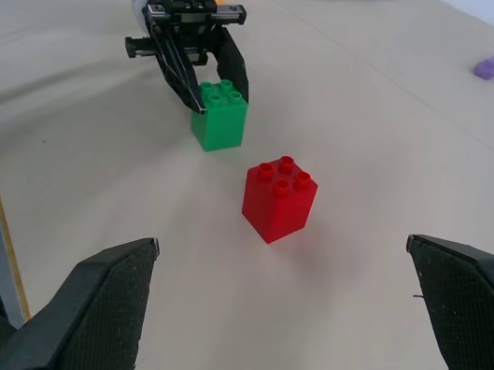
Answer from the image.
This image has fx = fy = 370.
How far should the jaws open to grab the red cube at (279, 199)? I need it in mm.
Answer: 50mm
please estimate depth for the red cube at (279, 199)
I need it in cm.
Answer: 20.8cm
